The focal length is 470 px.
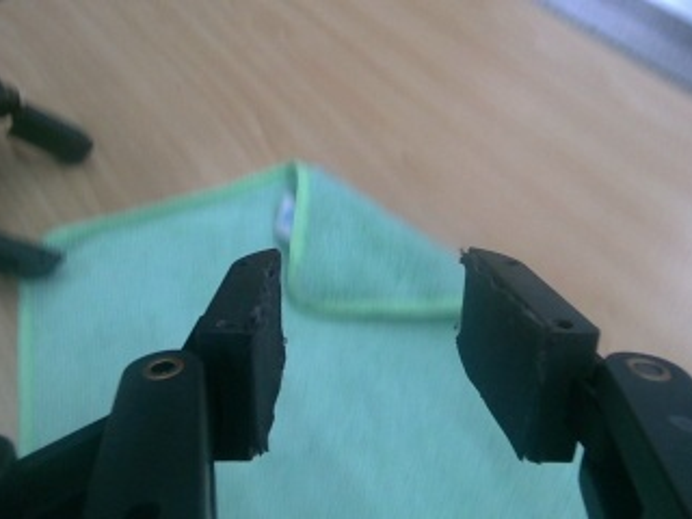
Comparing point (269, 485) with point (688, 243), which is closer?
point (269, 485)

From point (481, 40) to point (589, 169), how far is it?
0.144 metres

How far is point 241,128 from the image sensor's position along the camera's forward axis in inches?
12.15

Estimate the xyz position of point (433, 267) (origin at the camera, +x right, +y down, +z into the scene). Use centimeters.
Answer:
(4.8, 0.4, 26.0)

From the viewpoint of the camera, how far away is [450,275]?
10.14 inches

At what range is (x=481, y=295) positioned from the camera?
3.63 inches

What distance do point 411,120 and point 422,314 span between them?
146mm

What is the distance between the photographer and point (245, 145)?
30.0 centimetres

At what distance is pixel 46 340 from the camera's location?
0.224 meters

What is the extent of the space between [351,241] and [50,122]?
185 mm

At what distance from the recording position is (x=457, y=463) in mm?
207

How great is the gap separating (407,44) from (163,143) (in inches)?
7.96

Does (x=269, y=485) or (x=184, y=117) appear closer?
(x=269, y=485)

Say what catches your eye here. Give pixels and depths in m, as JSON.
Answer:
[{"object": "cloth", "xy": [143, 314], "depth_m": 0.235}]

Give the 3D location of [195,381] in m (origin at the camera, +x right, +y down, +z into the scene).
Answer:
(-0.021, 0.017, 0.065)

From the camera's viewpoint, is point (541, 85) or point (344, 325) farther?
point (541, 85)

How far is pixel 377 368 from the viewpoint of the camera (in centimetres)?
22.7

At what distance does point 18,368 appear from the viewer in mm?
216
